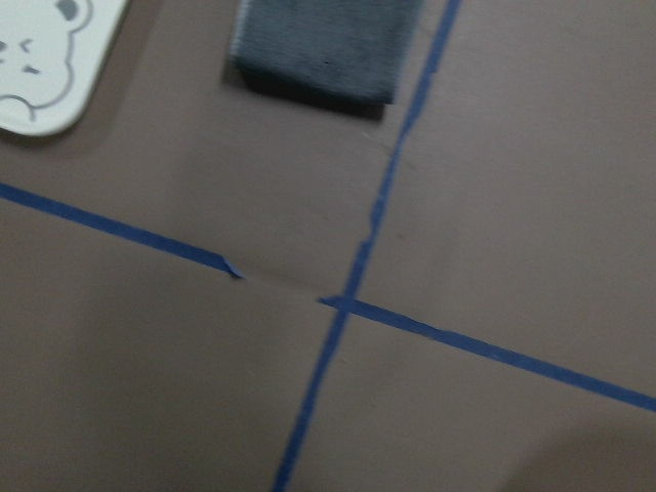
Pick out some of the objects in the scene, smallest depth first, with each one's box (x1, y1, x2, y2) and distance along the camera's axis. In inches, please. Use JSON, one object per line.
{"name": "blue tape", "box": [0, 182, 243, 279], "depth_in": 12.7}
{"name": "blue tape", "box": [272, 0, 460, 492], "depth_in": 12.7}
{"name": "dark gray felt eraser", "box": [231, 0, 421, 105], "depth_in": 12.8}
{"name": "white bear tray", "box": [0, 0, 128, 135], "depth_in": 12.8}
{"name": "blue tape", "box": [320, 297, 656, 412], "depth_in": 13.1}

